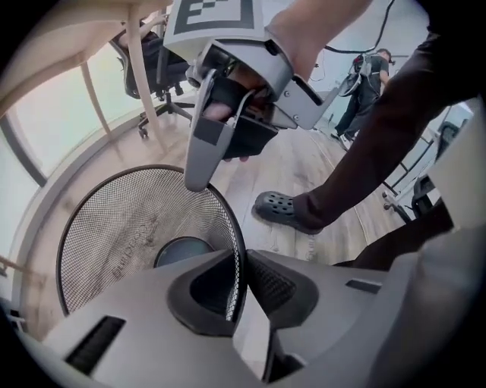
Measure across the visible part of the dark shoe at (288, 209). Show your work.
Actual size ≈ 9.2 cm
Edge pixels: (284, 224), (292, 199)
Apparent size = √((292 - 284)² + (224 - 199)²) = 26 px
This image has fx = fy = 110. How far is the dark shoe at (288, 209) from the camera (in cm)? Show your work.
Depth = focal length · actual size / apparent size = 110 · 9.2 / 26 = 38.9 cm
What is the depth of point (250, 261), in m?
0.09
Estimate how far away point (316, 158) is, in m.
0.78
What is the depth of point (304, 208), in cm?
32.3
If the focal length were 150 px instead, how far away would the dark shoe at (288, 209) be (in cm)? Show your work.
Depth = focal length · actual size / apparent size = 150 · 9.2 / 26 = 53.1 cm
